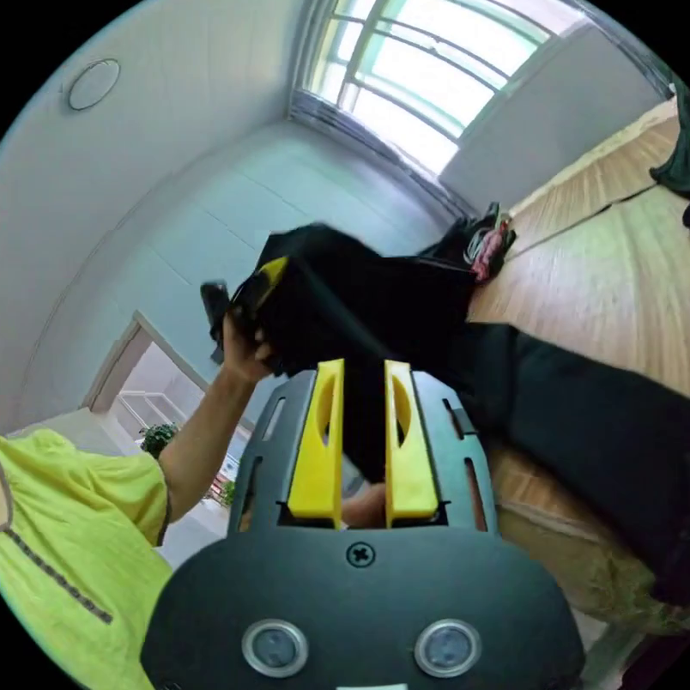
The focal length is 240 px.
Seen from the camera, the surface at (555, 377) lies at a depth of 23.3 centimeters.
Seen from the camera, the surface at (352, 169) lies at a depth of 224.7 centimeters.
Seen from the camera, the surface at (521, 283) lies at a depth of 51.7 centimeters.
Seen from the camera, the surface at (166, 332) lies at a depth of 159.5 centimeters.
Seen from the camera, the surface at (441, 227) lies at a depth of 231.1 centimeters.
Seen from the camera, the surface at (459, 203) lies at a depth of 200.0 centimeters.
